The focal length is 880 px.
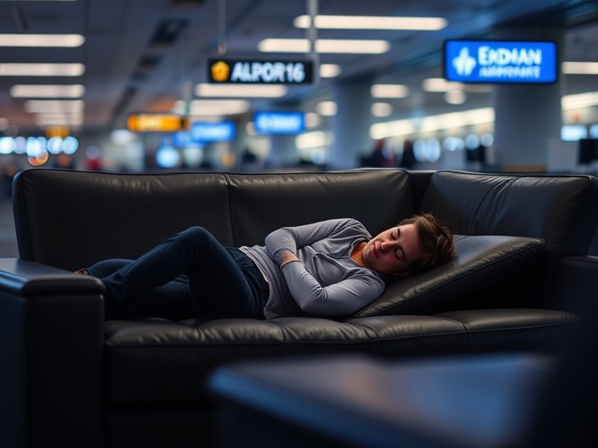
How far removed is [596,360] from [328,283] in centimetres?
243

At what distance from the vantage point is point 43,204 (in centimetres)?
298

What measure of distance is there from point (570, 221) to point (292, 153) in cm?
2287

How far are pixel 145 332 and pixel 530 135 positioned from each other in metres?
9.97

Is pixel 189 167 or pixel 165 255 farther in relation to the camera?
pixel 189 167

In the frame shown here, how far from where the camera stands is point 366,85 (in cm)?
1825

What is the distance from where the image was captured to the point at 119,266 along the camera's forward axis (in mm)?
2797

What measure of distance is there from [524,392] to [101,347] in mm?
1714

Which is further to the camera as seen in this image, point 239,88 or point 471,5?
point 239,88

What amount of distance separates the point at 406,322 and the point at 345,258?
1.72 ft

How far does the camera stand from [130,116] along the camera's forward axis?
66.1ft

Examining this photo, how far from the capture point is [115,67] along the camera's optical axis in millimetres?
16782

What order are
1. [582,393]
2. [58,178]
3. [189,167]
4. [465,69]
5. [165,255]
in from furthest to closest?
[189,167]
[465,69]
[58,178]
[165,255]
[582,393]

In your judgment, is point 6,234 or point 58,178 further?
point 6,234

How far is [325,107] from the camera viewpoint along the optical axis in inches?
1044

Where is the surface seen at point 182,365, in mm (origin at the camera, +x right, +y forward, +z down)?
(-302, 2272, 368)

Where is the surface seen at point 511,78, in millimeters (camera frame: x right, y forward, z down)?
(2316, 9630, -1593)

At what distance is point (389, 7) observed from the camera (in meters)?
11.1

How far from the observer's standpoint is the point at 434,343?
2.52 meters

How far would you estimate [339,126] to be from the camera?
18268mm

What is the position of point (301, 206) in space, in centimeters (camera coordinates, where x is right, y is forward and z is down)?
(1, 334, -7)

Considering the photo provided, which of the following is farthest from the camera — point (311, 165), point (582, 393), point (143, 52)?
point (311, 165)

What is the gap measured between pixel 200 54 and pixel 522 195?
13.0 meters
